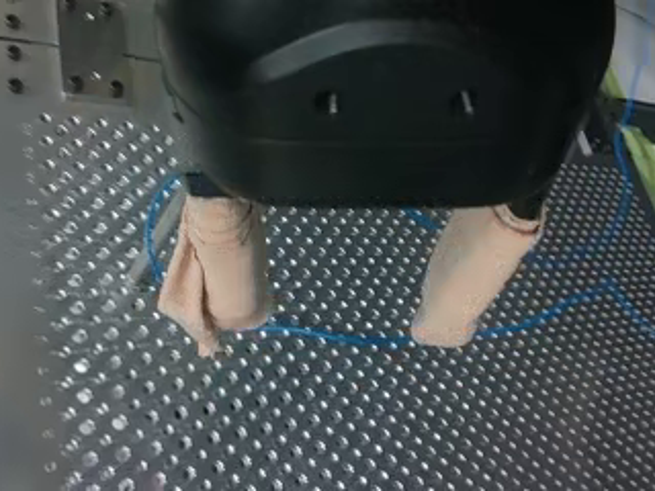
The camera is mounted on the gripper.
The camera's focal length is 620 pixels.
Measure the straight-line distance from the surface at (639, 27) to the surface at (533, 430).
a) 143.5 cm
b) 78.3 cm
b)
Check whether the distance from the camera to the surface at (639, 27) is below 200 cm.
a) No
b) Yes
b)
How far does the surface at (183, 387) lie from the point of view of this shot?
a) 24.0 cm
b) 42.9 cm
b)
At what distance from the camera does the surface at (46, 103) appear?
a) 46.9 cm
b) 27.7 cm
a)
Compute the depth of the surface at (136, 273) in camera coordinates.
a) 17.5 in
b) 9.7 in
a)
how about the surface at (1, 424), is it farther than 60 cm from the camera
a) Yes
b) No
b)
